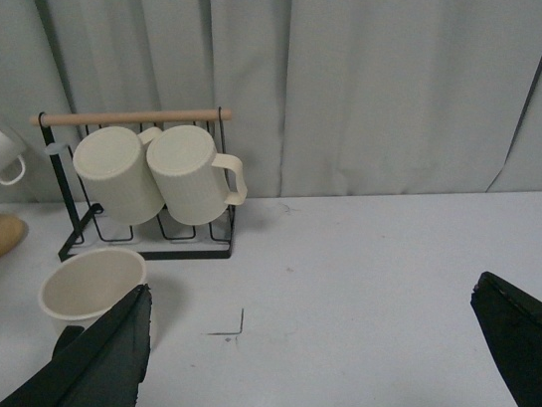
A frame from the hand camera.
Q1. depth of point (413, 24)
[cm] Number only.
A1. 48.5

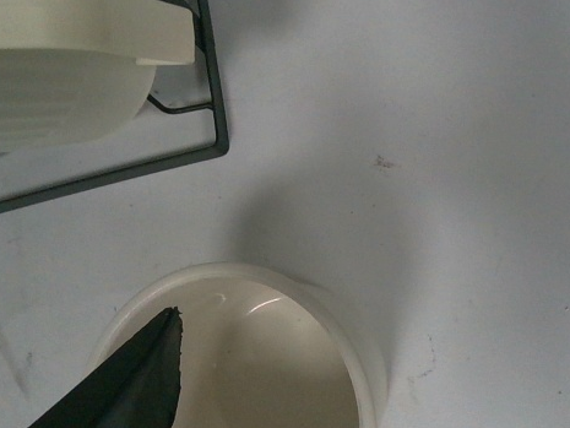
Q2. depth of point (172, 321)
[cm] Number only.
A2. 9.7

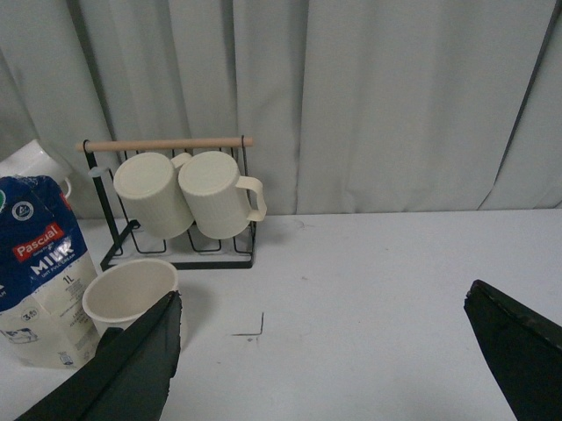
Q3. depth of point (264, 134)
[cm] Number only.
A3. 54.6

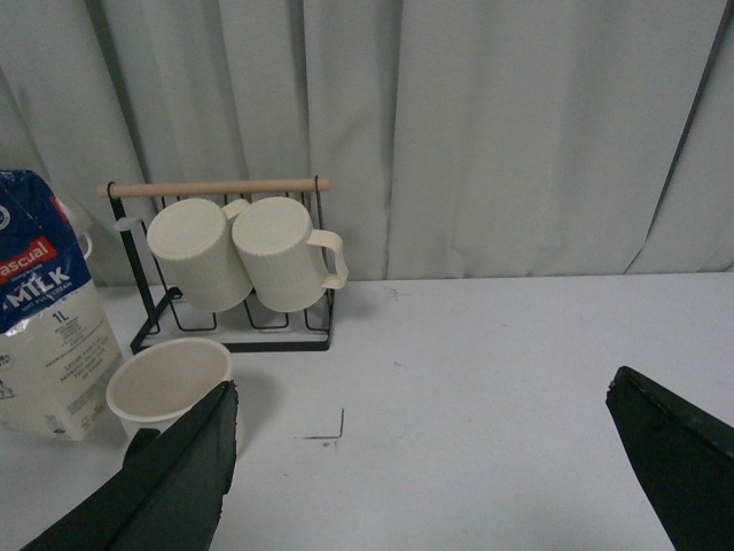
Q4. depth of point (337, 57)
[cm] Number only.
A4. 46.6

